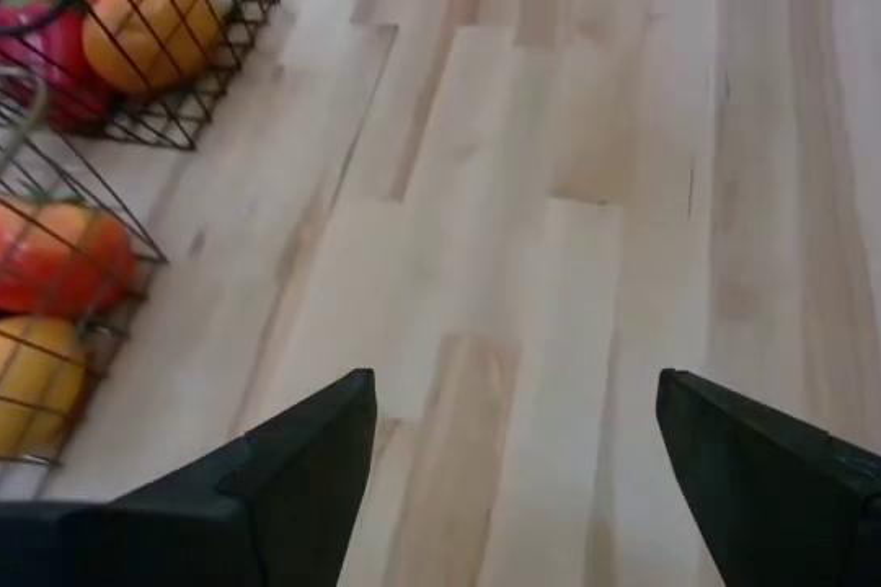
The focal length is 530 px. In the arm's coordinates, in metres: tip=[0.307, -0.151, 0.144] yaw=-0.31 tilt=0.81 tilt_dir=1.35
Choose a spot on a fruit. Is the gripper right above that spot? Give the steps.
Fruit: pixel (36, 380)
Going straight down, the gripper lands at: (526, 481)
Error right in the image ≈ -0.243 m
Error up in the image ≈ 0.047 m
Image right, in the arm's axes = (cos(yaw), sin(yaw)) = (cos(-0.31), sin(-0.31)) = (0.952, -0.305)
Image up, in the arm's axes = (-sin(yaw), cos(yaw)) = (0.305, 0.952)
Move = error right × image right + error up × image up = -0.243 × (0.952, -0.305) + 0.047 × (0.305, 0.952) = (-0.217, 0.119) m
Goal = tip + move = (0.307, -0.151) + (-0.217, 0.119) = (0.090, -0.032) m
Distance to move = √((-0.217)² + 0.119²) = 0.247 m
Lined up (within 0.02 m)? 0.247 ≥ 0.02, so no
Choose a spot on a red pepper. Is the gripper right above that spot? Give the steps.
Red pepper: pixel (80, 88)
Going straight down, the gripper lands at: (526, 481)
Error right in the image ≈ -0.295 m
Error up in the image ≈ 0.258 m
Image right, in the arm's axes = (cos(yaw), sin(yaw)) = (cos(-0.31), sin(-0.31)) = (0.952, -0.305)
Image up, in the arm's axes = (-sin(yaw), cos(yaw)) = (0.305, 0.952)
Move = error right × image right + error up × image up = -0.295 × (0.952, -0.305) + 0.258 × (0.305, 0.952) = (-0.202, 0.336) m
Goal = tip + move = (0.307, -0.151) + (-0.202, 0.336) = (0.105, 0.185) m
Distance to move = √((-0.202)² + 0.336²) = 0.392 m
Lined up (within 0.02 m)? 0.392 ≥ 0.02, so no
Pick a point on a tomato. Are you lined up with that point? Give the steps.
Tomato: pixel (66, 276)
Going straight down, the gripper lands at: (526, 481)
Error right in the image ≈ -0.233 m
Error up in the image ≈ 0.099 m
Image right, in the arm's axes = (cos(yaw), sin(yaw)) = (cos(-0.31), sin(-0.31)) = (0.952, -0.305)
Image up, in the arm's axes = (-sin(yaw), cos(yaw)) = (0.305, 0.952)
Move = error right × image right + error up × image up = -0.233 × (0.952, -0.305) + 0.099 × (0.305, 0.952) = (-0.192, 0.165) m
Goal = tip + move = (0.307, -0.151) + (-0.192, 0.165) = (0.115, 0.014) m
Distance to move = √((-0.192)² + 0.165²) = 0.253 m
Lined up (within 0.02 m)? 0.253 ≥ 0.02, so no
